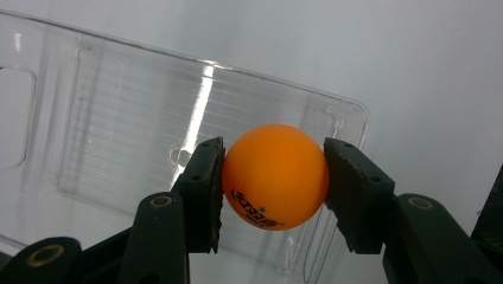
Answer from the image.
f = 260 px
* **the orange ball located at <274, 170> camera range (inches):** 2.9
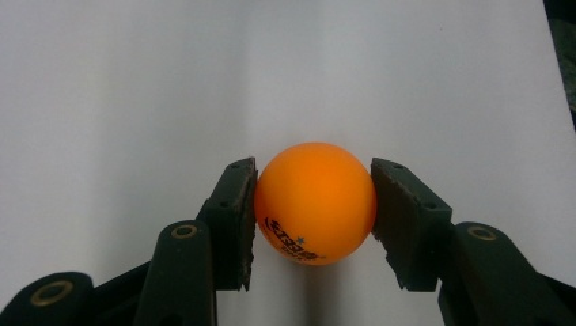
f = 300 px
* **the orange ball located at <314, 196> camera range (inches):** 2.9
